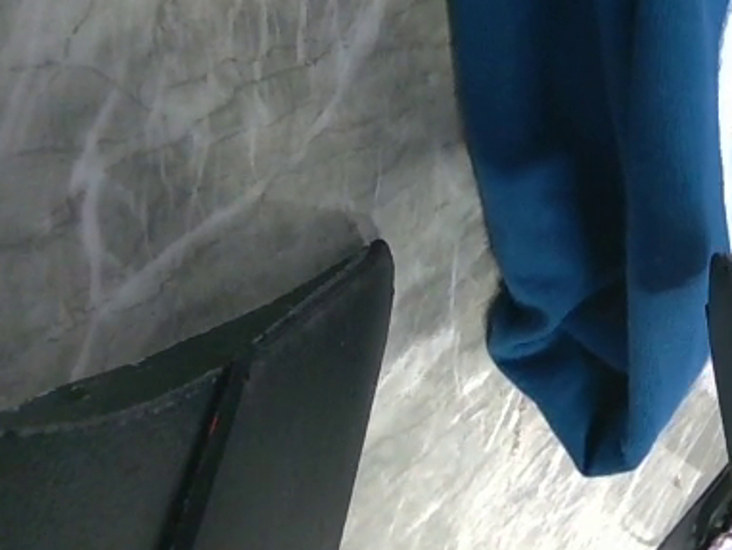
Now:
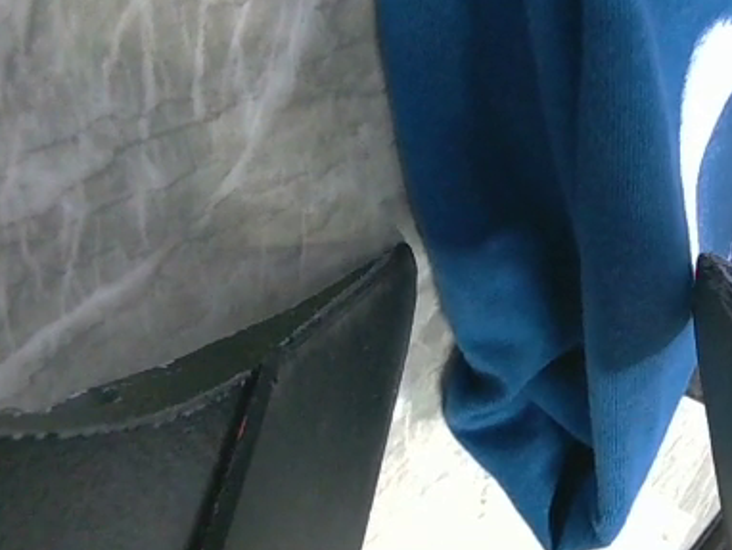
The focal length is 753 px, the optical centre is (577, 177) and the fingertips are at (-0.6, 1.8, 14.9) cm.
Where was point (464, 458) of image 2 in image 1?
[505, 385]
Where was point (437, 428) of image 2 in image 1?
[482, 357]
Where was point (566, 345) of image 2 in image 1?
[606, 280]
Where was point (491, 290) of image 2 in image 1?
[536, 227]
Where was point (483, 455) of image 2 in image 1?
[523, 380]
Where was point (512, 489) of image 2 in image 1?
[549, 412]
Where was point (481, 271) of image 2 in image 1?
[528, 210]
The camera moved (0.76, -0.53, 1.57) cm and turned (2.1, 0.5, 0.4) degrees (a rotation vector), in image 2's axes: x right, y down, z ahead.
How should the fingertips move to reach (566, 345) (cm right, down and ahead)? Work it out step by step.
In image 1: (606, 280)
Lens distortion: small
With the camera's turn undone = (606, 280) rotated by (-2.1, -0.5, -0.4) degrees = (600, 308)
Parallax in y = 308 - 345 = -37 px
Pixels from centre = 308 - 177 = 131 px
Depth = (focal length * move down - pixels from centre * move ahead) / parallax = (753 * (-0.53) - 131 * 1.57) / (-37) = (-399.09 - 205.67) / (-37) = -604.76 / (-37) = 16.3 cm
Right of the camera = (x - centre x) * depth / focal length = (566 - 577) * 16.3 / 753 = -0.2 cm
Down from the camera = (y - centre y) * depth / focal length = (345 - 177) * 16.3 / 753 = 3.6 cm
From the fingertips = (right, down, depth) - fingertips = (-0.2, 3.6, 16.3) - (-0.6, 1.8, 14.9) = (0.4, 1.8, 1.4) cm
Between the fingers? no
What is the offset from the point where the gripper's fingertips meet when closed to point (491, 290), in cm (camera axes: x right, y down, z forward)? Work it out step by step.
In image 1: (536, 227)
Lens distortion: small
With the camera's turn undone = (536, 227) rotated by (-2.1, -0.5, -0.4) degrees = (530, 255)
Parallax in x = 530 - 491 = 39 px
Pixels from centre = 530 - 577 = -47 px
Depth = (focal length * move right - pixels from centre * move ahead) / parallax = (753 * 0.76 - (-47) * 1.57) / 39 = (572.28 - (-73.79)) / 39 = 646.07 / 39 = 16.6 cm
Right of the camera = (x - centre x) * depth / focal length = (491 - 577) * 16.6 / 753 = -1.9 cm
Down from the camera = (y - centre y) * depth / focal length = (290 - 177) * 16.6 / 753 = 2.5 cm
From the fingertips = (right, down, depth) - fingertips = (-1.9, 2.5, 16.6) - (-0.6, 1.8, 14.9) = (-1.3, 0.7, 1.7) cm
Between the fingers? maybe
